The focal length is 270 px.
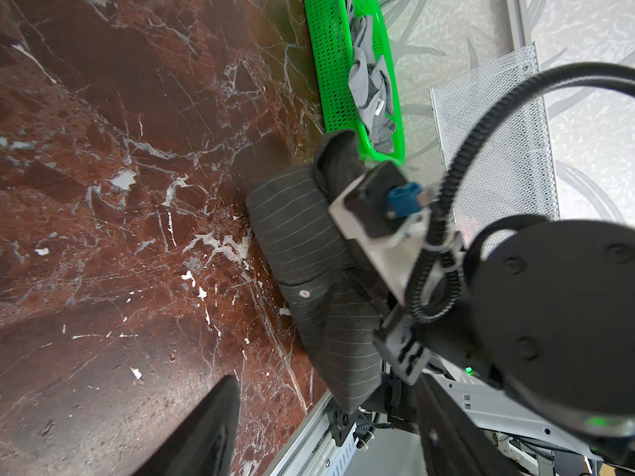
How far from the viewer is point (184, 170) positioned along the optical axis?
293 millimetres

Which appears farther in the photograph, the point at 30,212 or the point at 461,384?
the point at 461,384

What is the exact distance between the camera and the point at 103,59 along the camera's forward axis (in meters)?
0.244

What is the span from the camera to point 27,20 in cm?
20.7

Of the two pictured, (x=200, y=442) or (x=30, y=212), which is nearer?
(x=200, y=442)

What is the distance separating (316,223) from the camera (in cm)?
27.1

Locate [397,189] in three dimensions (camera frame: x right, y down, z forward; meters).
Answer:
(0.048, -0.027, 0.156)

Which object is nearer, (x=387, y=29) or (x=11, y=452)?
(x=11, y=452)

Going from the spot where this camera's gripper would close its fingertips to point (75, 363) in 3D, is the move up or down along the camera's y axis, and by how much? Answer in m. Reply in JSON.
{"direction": "down", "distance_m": 0.037}

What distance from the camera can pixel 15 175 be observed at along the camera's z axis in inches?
7.58

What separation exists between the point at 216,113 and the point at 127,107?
0.326ft

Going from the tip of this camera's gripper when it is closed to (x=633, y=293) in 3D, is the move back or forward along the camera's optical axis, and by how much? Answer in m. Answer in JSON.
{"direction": "back", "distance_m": 0.022}

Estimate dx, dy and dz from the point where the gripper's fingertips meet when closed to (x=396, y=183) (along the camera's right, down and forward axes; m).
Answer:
(0.045, -0.082, 0.066)

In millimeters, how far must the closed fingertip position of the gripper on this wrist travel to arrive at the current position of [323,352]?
256

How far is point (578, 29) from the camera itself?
1.597 feet

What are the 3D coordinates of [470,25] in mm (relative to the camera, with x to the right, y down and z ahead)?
(339, -440, 575)

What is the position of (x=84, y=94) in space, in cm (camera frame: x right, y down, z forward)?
(-19.3, -11.2, 23.0)

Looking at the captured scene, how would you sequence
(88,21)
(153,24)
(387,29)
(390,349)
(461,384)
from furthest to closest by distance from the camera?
1. (387,29)
2. (461,384)
3. (153,24)
4. (88,21)
5. (390,349)

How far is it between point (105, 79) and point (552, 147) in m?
0.754

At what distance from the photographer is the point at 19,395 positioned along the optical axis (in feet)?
0.599

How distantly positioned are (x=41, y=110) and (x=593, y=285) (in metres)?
0.333

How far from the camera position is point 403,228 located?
0.514 feet

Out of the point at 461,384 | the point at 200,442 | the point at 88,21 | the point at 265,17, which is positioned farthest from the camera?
the point at 265,17

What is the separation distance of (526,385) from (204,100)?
371mm

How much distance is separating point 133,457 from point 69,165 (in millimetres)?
227

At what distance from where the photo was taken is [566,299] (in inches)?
3.18

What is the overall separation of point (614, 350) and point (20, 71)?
352mm
